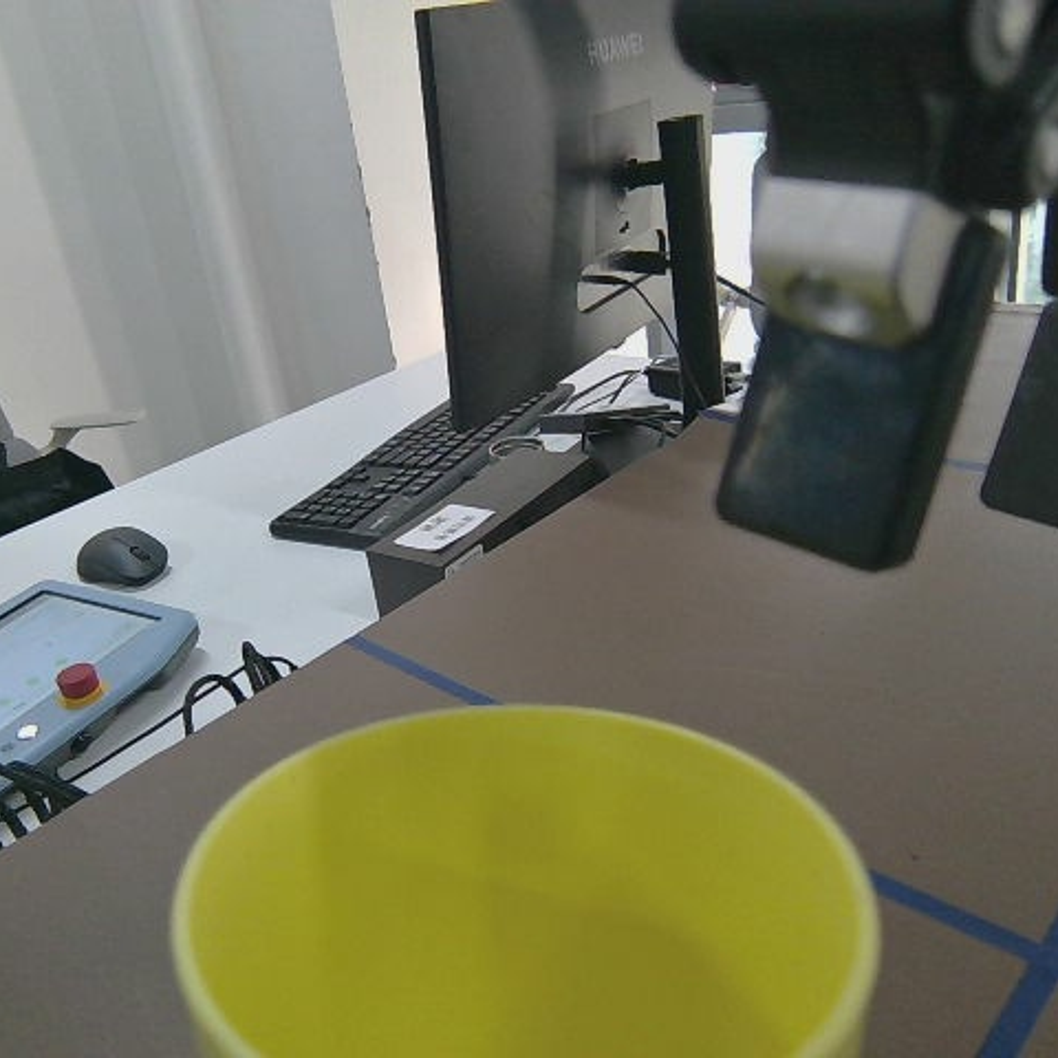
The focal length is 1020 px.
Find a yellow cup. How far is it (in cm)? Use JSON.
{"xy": [508, 880], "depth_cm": 14.1}
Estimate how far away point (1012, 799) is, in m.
0.437
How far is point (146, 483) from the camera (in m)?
1.215
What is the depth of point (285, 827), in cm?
12.6
